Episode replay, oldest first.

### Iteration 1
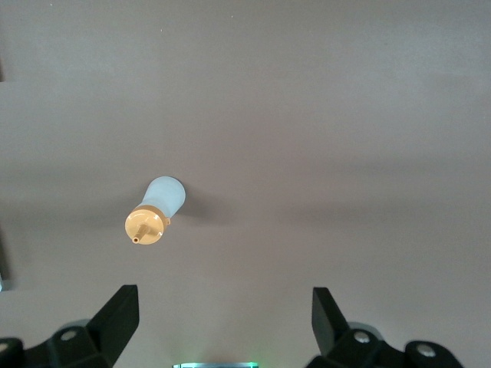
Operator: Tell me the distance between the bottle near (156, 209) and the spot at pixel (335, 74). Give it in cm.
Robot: 37.0 centimeters
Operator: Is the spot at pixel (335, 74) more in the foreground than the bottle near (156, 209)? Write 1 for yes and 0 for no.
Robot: 0
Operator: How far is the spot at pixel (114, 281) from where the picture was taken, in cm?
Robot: 60.9 centimeters

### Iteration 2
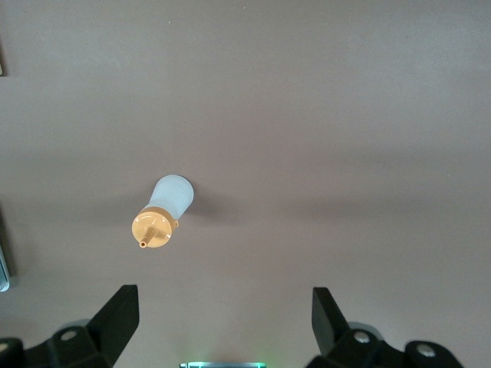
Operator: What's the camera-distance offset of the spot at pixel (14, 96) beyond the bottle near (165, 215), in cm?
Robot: 9.7 centimeters
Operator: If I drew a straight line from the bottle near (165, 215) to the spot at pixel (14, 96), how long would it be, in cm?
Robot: 35.2 centimeters
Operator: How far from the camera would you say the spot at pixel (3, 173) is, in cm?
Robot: 53.2 centimeters
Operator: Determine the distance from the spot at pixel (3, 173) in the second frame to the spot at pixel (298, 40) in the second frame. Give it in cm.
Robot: 56.4 centimeters
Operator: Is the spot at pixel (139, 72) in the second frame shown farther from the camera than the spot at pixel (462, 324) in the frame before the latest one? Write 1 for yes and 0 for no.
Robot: 0

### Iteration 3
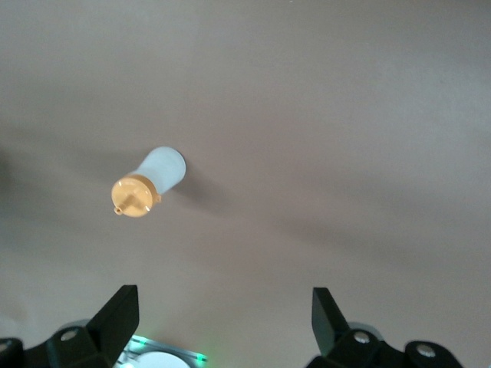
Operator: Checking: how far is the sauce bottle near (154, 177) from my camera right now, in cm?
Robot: 40.1 centimeters

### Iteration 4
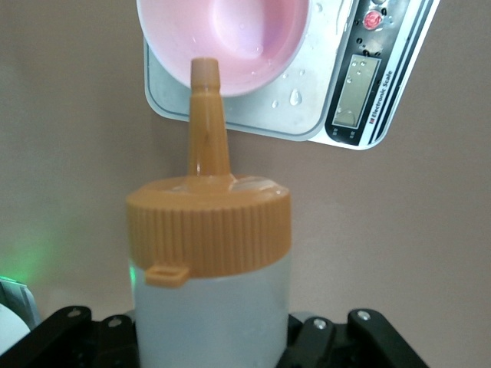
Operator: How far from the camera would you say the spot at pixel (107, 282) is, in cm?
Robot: 41.9 centimeters
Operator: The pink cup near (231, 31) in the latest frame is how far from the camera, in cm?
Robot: 20.2 centimeters
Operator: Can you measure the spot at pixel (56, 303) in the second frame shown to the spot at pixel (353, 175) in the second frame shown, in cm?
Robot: 65.5 centimeters

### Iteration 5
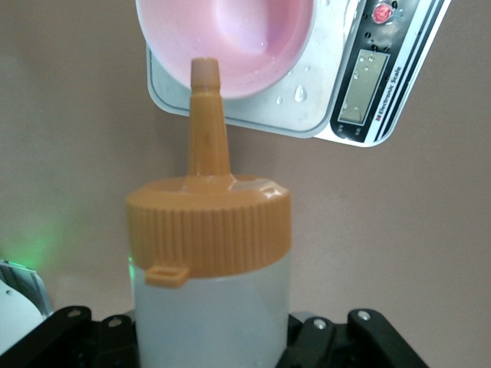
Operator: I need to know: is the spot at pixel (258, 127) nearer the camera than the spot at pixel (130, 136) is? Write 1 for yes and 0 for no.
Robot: 1
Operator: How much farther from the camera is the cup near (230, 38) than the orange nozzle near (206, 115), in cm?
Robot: 10.7 centimeters
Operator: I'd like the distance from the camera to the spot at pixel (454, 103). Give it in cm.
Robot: 23.7 centimeters
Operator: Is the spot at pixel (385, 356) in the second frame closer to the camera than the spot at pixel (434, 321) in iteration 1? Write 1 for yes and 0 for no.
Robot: 1
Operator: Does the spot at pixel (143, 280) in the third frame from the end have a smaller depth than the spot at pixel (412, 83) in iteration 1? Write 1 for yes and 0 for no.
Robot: 0
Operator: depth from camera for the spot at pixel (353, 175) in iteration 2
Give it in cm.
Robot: 53.4 centimeters
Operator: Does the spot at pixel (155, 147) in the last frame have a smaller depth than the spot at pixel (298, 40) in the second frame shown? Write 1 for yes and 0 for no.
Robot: 1
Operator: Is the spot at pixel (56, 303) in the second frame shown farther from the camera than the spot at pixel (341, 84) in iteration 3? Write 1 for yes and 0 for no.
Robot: 1
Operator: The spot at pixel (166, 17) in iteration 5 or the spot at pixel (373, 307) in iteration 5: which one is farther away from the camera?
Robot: The spot at pixel (373, 307) in iteration 5
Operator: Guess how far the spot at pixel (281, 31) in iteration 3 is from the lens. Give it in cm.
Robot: 44.5 centimeters
